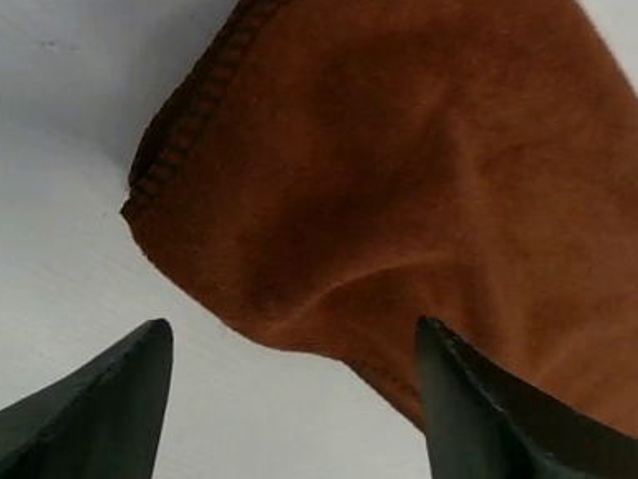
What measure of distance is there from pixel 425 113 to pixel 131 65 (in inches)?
3.13

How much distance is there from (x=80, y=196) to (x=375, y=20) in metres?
0.094

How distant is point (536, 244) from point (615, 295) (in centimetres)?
5.0

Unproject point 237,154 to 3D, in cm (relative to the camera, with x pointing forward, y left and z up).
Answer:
(17.4, 2.2, 2.3)

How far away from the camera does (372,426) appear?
0.872 feet

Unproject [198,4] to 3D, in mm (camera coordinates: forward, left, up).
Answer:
(157, 30, 58)

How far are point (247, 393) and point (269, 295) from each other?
5.9cm

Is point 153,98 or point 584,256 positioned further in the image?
point 584,256

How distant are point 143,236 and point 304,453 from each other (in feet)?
0.425

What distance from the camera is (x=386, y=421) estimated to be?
0.265 m

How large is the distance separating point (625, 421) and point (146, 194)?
0.242 meters

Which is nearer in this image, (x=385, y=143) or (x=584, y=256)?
(x=385, y=143)

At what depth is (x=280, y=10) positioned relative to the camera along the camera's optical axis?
15.5 centimetres

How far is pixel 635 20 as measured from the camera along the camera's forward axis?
183mm

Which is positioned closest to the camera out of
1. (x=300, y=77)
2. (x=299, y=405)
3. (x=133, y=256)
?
(x=300, y=77)

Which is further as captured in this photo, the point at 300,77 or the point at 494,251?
the point at 494,251

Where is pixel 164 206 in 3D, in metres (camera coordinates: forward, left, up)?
(0.179, 0.042, 0.009)

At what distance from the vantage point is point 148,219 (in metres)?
0.180

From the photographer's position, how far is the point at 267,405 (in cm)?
24.6

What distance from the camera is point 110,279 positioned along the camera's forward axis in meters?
0.198

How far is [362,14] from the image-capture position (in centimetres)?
15.9

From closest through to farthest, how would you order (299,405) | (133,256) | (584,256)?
(133,256) → (584,256) → (299,405)

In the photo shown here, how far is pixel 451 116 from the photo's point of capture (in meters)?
0.182
